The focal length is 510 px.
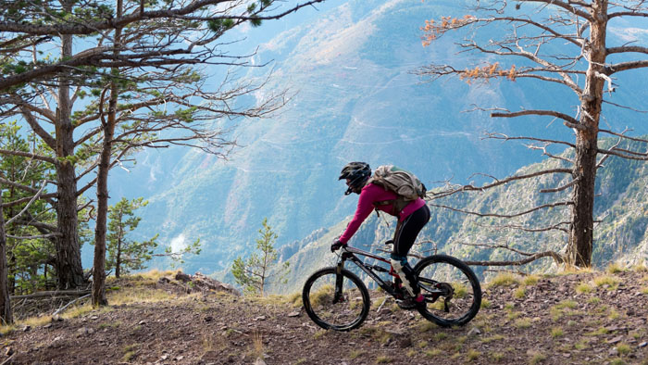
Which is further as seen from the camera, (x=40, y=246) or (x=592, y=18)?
(x=40, y=246)

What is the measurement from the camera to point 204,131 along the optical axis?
1233 centimetres

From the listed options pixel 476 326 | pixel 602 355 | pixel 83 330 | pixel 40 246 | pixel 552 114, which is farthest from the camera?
pixel 40 246

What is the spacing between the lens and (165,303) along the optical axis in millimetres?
9656

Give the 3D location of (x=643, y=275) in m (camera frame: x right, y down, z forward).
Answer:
(4.68, 1.36, 7.44)

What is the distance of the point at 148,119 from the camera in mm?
11430

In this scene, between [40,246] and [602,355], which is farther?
[40,246]

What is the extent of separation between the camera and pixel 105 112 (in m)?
9.64

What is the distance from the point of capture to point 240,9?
862cm

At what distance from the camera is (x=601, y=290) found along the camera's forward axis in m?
7.07

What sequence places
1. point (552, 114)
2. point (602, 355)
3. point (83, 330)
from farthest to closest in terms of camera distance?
1. point (552, 114)
2. point (83, 330)
3. point (602, 355)

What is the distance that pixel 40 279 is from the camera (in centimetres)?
1823

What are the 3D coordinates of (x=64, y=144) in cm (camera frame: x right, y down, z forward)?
(-710, -105, 1390)

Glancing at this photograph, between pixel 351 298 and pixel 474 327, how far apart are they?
1.99 metres

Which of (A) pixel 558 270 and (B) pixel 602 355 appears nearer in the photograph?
(B) pixel 602 355

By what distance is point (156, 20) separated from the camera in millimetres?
10711

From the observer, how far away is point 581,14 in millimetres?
10406

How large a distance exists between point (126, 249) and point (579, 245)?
777 inches

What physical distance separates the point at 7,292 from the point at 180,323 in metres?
3.69

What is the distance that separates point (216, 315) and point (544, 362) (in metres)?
4.92

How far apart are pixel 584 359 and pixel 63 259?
14.0m

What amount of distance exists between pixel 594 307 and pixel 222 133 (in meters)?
9.55

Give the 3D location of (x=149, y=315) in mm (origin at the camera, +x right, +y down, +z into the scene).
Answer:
(-2939, 2237, 8562)
